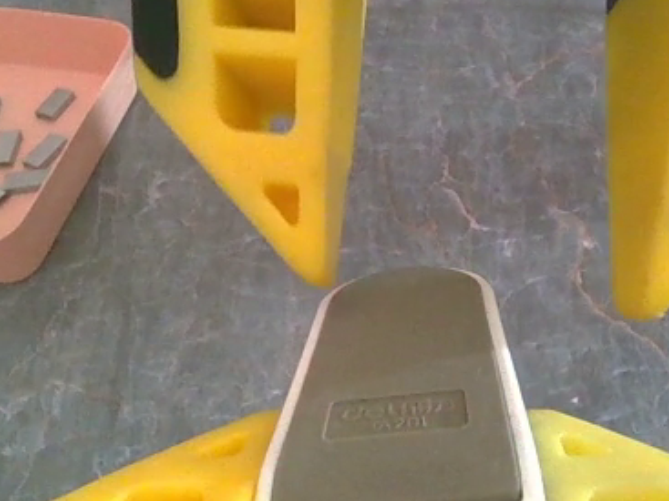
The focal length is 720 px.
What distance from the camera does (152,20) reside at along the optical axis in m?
0.09

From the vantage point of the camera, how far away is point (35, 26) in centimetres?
47.9

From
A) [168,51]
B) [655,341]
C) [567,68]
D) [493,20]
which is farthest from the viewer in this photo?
[493,20]

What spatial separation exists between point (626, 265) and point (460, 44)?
0.44m

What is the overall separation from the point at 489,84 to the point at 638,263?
409mm

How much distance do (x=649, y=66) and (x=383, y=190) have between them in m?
0.33

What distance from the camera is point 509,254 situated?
1.315 ft

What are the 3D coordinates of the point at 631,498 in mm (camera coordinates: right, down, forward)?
(29, 24, 70)

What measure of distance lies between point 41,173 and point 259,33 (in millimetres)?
388

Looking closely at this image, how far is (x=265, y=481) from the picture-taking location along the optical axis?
74 millimetres

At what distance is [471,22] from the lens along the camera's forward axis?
20.55 inches

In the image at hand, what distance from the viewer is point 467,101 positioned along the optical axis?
473 mm

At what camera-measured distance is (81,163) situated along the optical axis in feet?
1.41

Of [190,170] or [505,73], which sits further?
[505,73]

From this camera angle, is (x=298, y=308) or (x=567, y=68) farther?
(x=567, y=68)

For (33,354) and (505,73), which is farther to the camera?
(505,73)

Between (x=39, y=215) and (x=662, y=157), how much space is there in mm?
361

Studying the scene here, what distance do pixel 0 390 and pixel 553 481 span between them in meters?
0.35

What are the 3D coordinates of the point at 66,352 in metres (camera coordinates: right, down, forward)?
(-0.134, 0.050, 0.382)

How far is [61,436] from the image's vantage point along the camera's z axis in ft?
1.17

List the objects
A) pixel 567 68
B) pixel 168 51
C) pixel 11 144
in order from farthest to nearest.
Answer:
pixel 567 68 > pixel 11 144 > pixel 168 51

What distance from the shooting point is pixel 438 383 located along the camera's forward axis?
8.3 centimetres

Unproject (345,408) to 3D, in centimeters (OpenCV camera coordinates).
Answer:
(0.1, 1.7, 8.1)
